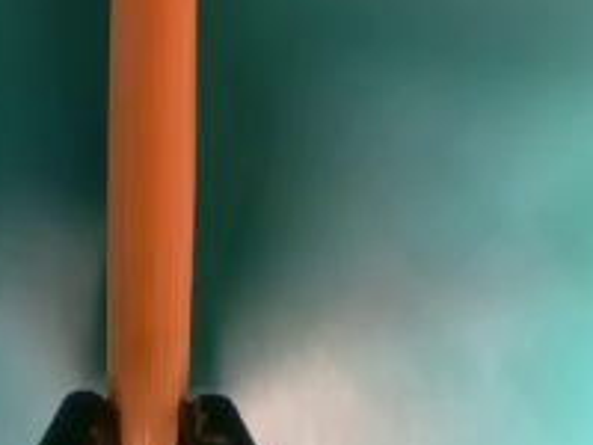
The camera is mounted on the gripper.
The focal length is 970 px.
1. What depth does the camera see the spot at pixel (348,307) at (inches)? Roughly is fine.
4 inches
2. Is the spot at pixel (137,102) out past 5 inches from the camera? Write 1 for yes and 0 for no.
0
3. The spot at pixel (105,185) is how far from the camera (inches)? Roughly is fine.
4 inches
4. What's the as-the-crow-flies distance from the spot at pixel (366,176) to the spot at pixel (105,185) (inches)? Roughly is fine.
1 inch
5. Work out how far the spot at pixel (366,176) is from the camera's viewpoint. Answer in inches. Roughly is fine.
4 inches
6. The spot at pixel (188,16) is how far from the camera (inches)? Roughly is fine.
3 inches
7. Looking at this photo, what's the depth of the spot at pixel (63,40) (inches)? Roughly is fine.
3 inches
